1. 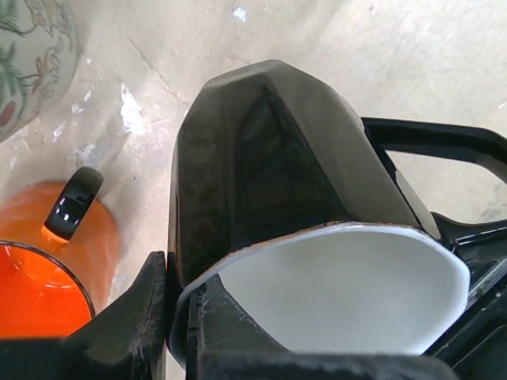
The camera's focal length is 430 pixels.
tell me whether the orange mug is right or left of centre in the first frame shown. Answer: Left.
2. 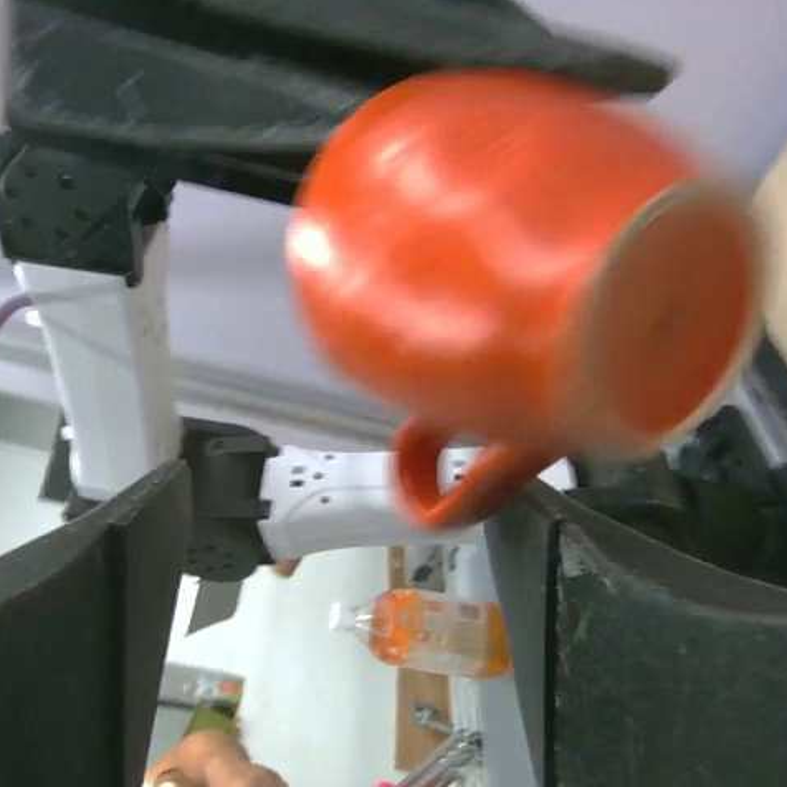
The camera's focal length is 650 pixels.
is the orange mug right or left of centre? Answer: Right.
